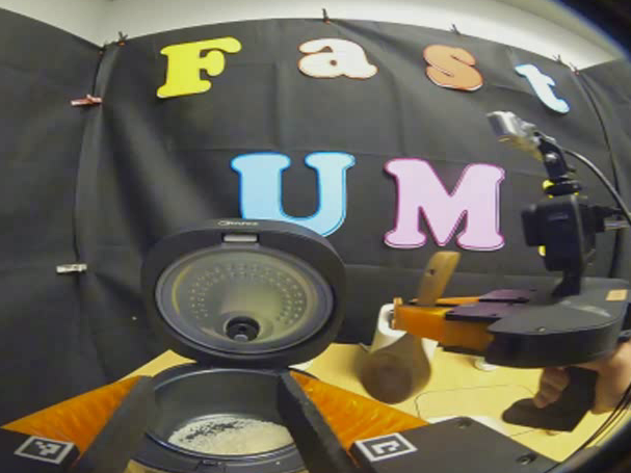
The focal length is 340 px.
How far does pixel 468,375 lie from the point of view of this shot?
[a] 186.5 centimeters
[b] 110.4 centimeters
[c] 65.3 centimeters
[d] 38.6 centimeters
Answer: [c] 65.3 centimeters
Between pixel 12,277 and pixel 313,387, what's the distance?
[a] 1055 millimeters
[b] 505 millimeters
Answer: [a] 1055 millimeters
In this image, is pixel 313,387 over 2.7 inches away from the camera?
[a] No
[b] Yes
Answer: [b] Yes
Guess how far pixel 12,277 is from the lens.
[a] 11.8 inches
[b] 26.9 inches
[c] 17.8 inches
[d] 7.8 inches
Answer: [b] 26.9 inches
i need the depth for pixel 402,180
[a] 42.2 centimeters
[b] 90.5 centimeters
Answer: [b] 90.5 centimeters
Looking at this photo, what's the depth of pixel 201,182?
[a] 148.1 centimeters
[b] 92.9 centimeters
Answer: [b] 92.9 centimeters
